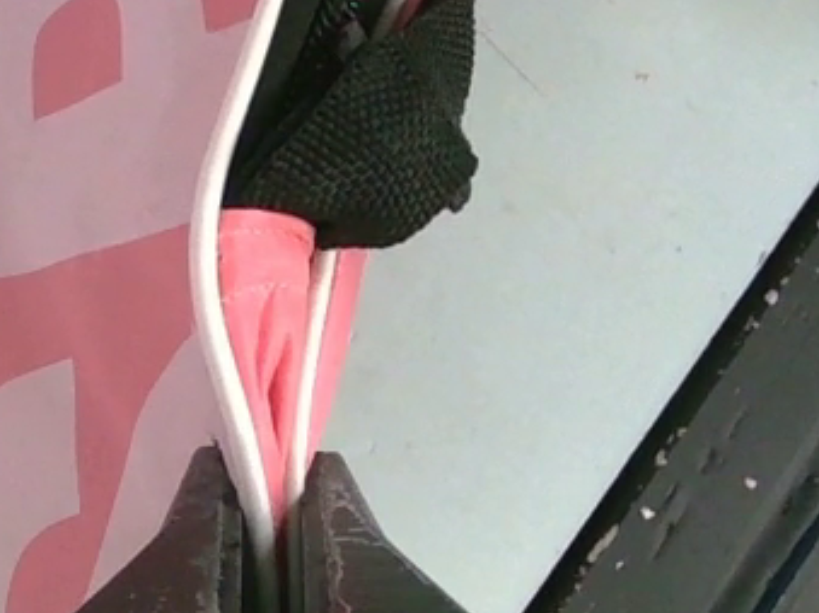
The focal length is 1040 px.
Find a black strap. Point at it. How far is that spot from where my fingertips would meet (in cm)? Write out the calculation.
Where the fingertips would meet: at (282, 466), depth ≈ 14.9 cm
Black strap: at (366, 165), depth ≈ 12.4 cm
Forward = object depth - fingertip depth = 12.4 - 14.9 = -2.5 cm
Right of the fingertips ≈ 1.0 cm
Down from the fingertips ≈ -3.9 cm
Distance = √(forward² + right² + down²) = √((-2.5)² + 1.0² + (-3.9)²) = 4.7 cm
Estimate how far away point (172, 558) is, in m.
0.100
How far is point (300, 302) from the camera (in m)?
0.123
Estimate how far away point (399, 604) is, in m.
0.089
